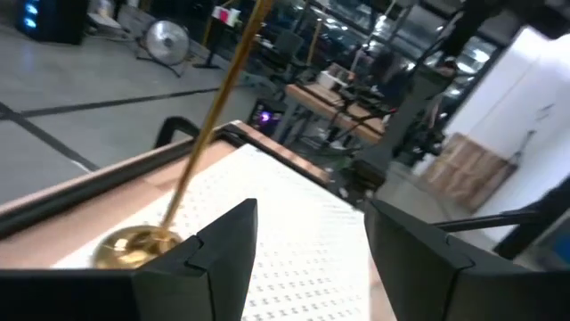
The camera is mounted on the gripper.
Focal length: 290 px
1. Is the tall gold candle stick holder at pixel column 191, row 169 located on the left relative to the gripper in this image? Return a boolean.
true
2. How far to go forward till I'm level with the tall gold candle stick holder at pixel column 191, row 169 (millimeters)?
62 millimeters in the pointing direction.
